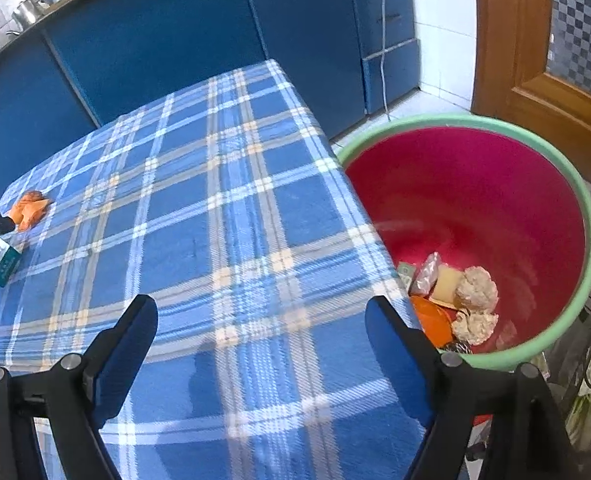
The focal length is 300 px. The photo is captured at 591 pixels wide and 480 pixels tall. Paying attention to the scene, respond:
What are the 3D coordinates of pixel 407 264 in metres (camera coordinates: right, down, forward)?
(0.156, 0.036, 0.395)

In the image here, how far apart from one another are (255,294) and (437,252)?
34.3cm

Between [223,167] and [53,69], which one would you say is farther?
[53,69]

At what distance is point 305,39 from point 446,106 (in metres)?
0.754

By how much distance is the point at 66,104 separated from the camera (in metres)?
0.455

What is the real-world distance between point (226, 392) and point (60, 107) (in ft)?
2.184

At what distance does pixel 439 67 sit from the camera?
105.7 cm

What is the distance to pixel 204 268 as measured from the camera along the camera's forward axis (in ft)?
0.595

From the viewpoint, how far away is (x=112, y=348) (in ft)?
0.232

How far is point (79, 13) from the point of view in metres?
0.351

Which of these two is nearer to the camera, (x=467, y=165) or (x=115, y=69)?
(x=467, y=165)

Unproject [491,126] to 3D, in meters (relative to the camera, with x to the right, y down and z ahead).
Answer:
(0.204, -0.109, 0.243)

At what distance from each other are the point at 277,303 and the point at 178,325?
60 millimetres

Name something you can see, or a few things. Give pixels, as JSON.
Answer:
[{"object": "wooden door", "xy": [560, 17]}]

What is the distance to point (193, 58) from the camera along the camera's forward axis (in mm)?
585

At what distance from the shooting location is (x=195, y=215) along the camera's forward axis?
8.31 inches

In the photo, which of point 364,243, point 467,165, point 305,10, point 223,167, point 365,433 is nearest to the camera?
point 365,433

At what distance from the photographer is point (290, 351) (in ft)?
0.461
